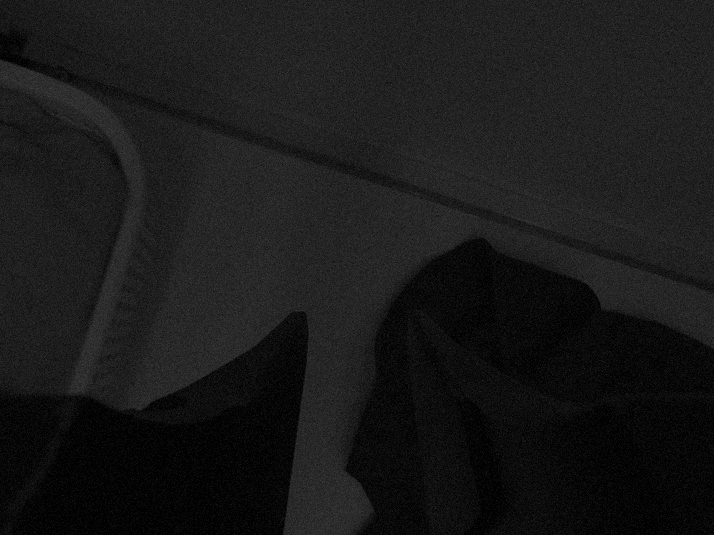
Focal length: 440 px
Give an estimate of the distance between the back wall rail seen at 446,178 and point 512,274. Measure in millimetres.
91

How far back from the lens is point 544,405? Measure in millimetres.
73

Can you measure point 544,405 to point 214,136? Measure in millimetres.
339

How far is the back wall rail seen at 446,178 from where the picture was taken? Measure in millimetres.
348

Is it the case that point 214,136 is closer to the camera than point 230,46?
no

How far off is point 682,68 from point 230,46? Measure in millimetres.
244

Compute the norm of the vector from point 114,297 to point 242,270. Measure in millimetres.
102

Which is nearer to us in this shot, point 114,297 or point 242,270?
point 114,297

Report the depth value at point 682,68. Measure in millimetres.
182

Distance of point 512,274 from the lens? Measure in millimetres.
330

